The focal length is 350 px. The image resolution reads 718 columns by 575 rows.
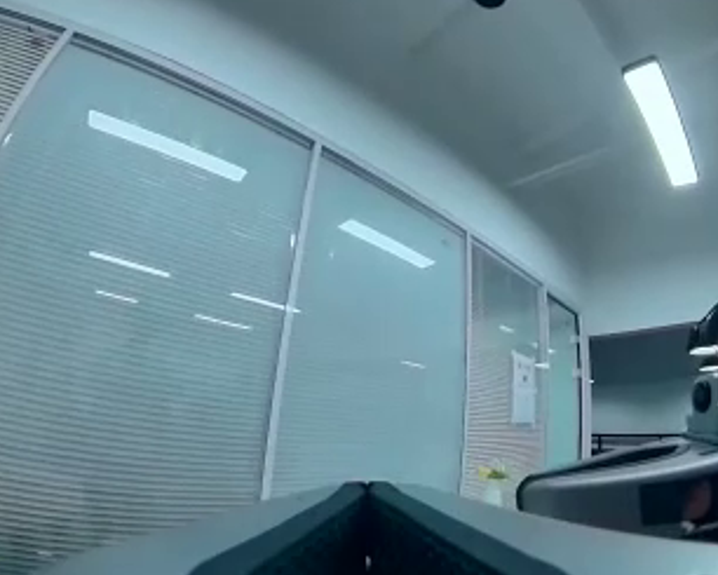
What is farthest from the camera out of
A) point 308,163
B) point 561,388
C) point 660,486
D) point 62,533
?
point 561,388

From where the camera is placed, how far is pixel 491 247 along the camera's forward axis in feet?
7.168

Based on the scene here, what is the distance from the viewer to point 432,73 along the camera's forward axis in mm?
2213

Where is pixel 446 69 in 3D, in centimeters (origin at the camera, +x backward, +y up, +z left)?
(-219.1, 149.2, -58.6)

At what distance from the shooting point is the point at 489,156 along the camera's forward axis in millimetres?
2486

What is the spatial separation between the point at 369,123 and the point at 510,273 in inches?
53.83

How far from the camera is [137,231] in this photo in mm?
971

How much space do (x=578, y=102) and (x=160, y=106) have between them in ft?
8.673

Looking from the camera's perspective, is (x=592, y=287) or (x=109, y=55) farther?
(x=592, y=287)

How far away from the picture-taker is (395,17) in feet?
6.186

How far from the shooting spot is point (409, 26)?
1.934m

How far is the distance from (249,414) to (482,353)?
4.451 ft

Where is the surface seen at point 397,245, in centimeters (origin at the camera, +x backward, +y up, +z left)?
(-165.4, 20.0, -18.1)

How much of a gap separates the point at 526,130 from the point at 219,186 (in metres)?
2.449

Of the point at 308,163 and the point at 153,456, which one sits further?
the point at 308,163

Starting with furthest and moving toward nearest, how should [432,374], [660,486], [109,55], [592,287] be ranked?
[592,287] → [432,374] → [109,55] → [660,486]

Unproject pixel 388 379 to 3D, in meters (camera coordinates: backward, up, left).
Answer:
(-1.454, -0.386, -0.124)

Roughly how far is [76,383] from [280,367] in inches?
24.66

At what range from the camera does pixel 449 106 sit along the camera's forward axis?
90.39 inches

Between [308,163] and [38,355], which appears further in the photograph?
[308,163]

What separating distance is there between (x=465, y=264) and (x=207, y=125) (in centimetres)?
147.3

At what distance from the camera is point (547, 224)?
9.711 ft

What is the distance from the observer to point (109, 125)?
95.7 centimetres
